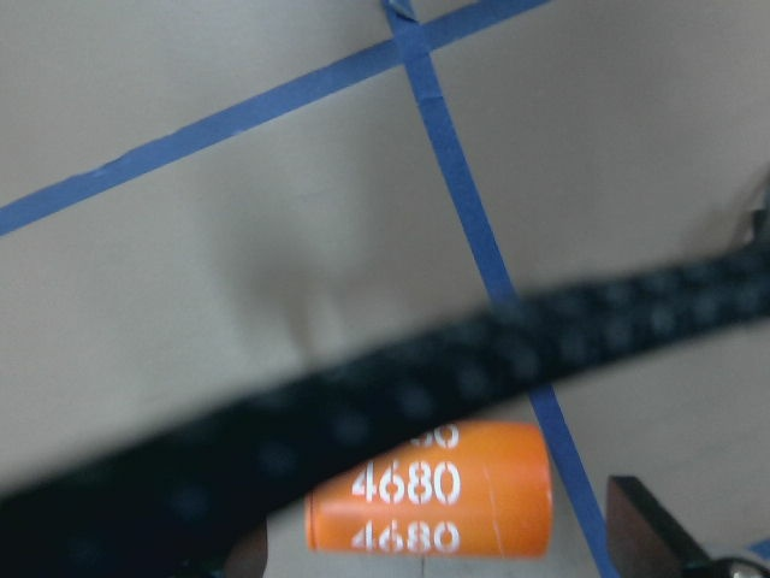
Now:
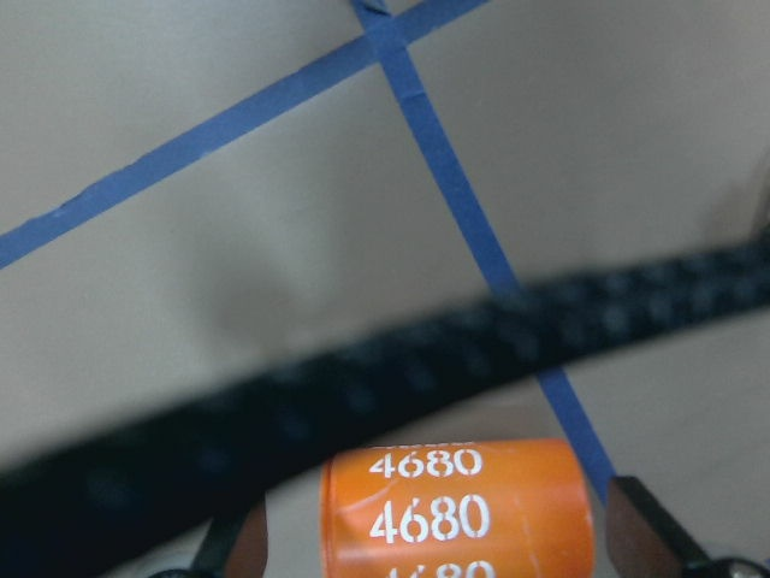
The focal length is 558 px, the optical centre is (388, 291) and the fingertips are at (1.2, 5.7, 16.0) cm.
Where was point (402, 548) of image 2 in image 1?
[379, 505]
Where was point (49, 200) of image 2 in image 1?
[93, 160]
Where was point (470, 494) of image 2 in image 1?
[445, 463]
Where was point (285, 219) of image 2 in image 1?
[305, 199]
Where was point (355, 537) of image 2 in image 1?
[337, 492]
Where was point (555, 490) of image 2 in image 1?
[521, 468]
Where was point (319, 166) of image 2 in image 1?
[340, 154]
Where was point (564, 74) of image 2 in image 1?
[571, 91]
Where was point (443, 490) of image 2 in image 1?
[421, 457]
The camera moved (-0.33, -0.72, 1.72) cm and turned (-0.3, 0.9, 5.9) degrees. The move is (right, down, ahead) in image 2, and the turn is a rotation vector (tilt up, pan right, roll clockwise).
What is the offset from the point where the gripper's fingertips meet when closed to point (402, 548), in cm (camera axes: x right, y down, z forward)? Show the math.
Match in image 1: (379, 505)
Lens distortion: small
Without the rotation = (379, 505) rotated by (0.3, -0.9, -5.9) degrees = (392, 502)
Parallax in y = 502 - 548 = -46 px
Pixels from centre = 502 - 291 = 211 px
Depth = (focal length · move down - pixels from centre · move ahead) / parallax = (558 · (-0.72) - 211 · 1.72) / (-46) = (-401.76 - 362.92) / (-46) = -764.68 / (-46) = 16.6 cm
Right of the camera = (x - centre x) · depth / focal length = (402 - 388) · 16.6 / 558 = 0.4 cm
Down from the camera = (y - centre y) · depth / focal length = (548 - 291) · 16.6 / 558 = 7.6 cm
Offset = (right, down, depth) - fingertips = (0.4, 7.6, 16.6) - (1.2, 5.7, 16.0) = (-0.8, 1.9, 0.6) cm
Would closing now pinch that exact spot? no
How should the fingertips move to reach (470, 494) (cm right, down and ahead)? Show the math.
Match in image 1: (445, 463)
Lens distortion: small
Without the rotation = (445, 463) rotated by (0.3, -0.9, -5.9) degrees = (453, 453)
Parallax in y = 453 - 494 = -41 px
Pixels from centre = 453 - 291 = 162 px
Depth = (focal length · move down - pixels from centre · move ahead) / parallax = (558 · (-0.72) - 162 · 1.72) / (-41) = (-401.76 - 278.64) / (-41) = -680.4 / (-41) = 16.6 cm
Right of the camera = (x - centre x) · depth / focal length = (470 - 388) · 16.6 / 558 = 2.4 cm
Down from the camera = (y - centre y) · depth / focal length = (494 - 291) · 16.6 / 558 = 6.0 cm
Offset = (right, down, depth) - fingertips = (2.4, 6.0, 16.6) - (1.2, 5.7, 16.0) = (1.2, 0.3, 0.6) cm
Would closing now pinch that exact spot? maybe
